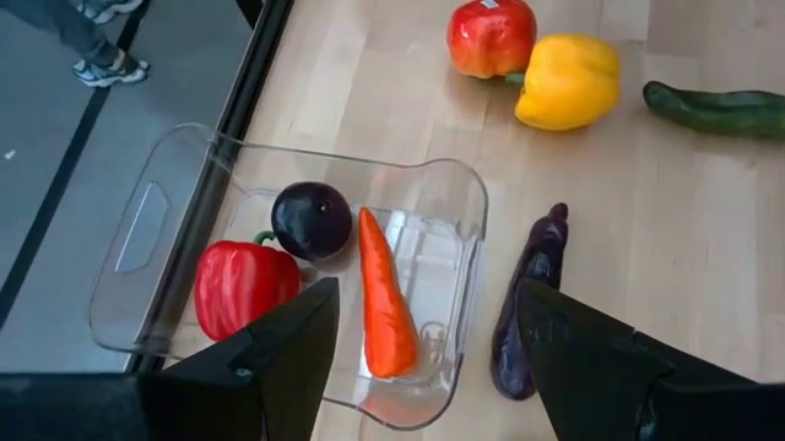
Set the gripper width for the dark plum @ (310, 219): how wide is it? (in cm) 6.9 cm
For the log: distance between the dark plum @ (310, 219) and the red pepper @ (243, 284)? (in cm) 7.0 cm
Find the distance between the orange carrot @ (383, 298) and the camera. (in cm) 31.5 cm
